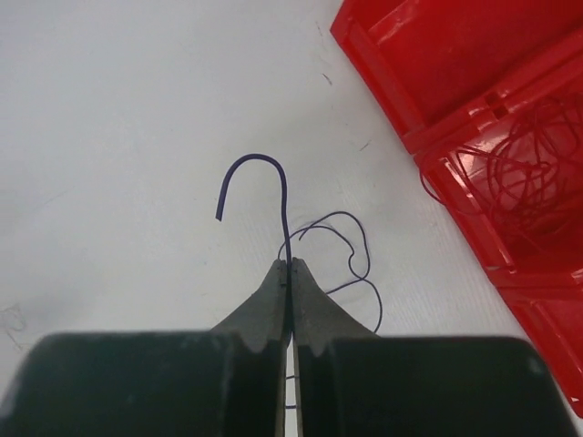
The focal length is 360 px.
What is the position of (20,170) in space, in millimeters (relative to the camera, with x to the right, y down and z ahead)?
(-344, -67, 444)

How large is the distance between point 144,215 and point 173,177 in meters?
0.060

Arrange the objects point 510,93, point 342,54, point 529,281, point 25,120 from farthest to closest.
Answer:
point 25,120, point 342,54, point 529,281, point 510,93

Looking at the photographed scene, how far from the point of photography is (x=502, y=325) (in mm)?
303

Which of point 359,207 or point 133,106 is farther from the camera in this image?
point 133,106

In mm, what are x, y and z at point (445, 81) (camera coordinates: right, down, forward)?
(123, -114, 282)

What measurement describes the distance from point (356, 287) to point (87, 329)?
0.356 meters

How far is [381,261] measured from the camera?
326 millimetres

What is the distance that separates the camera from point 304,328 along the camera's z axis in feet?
0.259

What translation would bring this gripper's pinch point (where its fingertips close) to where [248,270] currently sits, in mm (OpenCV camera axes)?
(-45, 32, 221)

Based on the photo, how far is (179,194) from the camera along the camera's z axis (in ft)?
1.245

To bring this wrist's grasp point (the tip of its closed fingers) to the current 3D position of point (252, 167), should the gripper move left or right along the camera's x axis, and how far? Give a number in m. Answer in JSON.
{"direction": "left", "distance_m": 0.038}

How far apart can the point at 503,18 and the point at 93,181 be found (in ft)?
1.414

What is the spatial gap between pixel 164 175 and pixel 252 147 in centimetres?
10.8

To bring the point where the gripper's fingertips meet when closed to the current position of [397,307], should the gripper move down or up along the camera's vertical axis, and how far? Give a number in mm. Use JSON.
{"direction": "down", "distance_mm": 60}

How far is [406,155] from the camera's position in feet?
0.997

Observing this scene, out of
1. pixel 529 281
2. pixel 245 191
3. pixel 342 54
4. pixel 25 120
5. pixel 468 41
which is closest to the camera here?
pixel 529 281

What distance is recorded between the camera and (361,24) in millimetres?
271

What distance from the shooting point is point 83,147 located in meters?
0.408

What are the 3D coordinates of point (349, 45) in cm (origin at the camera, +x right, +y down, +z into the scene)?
(4.4, -13.7, 27.2)

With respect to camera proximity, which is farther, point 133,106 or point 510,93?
point 133,106

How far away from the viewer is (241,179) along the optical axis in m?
0.355

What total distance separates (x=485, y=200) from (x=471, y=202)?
0.034 feet

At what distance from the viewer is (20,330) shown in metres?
0.498

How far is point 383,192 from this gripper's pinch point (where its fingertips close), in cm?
19.0

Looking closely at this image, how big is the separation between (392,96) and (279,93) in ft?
0.364

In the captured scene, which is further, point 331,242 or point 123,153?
point 123,153
